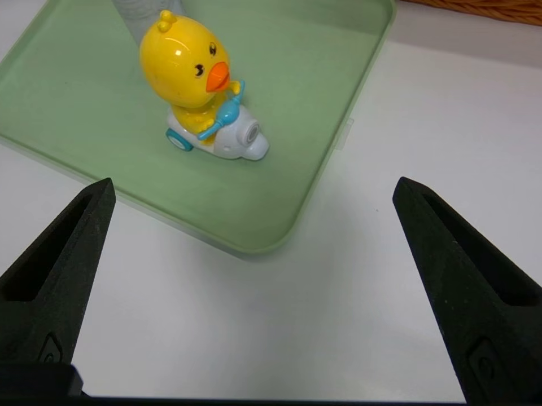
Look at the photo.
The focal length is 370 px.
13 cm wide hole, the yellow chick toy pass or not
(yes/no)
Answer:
Yes.
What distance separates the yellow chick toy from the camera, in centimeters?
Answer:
21.7 cm.
